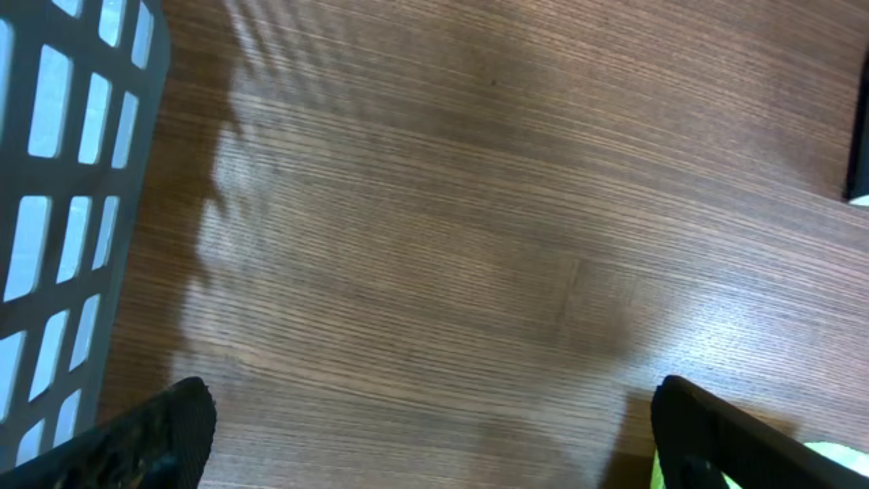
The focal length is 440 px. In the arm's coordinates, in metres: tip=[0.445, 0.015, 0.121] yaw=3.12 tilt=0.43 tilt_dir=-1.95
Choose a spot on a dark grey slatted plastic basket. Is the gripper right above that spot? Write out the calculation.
Dark grey slatted plastic basket: pixel (83, 46)
Going straight down, the gripper lands at: (392, 297)
Error right in the image ≈ -0.099 m
Error up in the image ≈ 0.092 m
Image right, in the arm's axes = (cos(yaw), sin(yaw)) = (cos(3.12), sin(3.12)) = (-1.000, 0.022)
Image up, in the arm's axes = (-sin(yaw), cos(yaw)) = (-0.022, -1.000)
Move = error right · image right + error up · image up = -0.099 · (-1.000, 0.022) + 0.092 · (-0.022, -1.000) = (0.097, -0.094) m
Target = tip + move = (0.445, 0.015) + (0.097, -0.094) = (0.542, -0.079) m
Length of the move = √(0.097² + (-0.094)²) = 0.135 m
Lined up (within 0.02 m)? 0.135 ≥ 0.02, so no
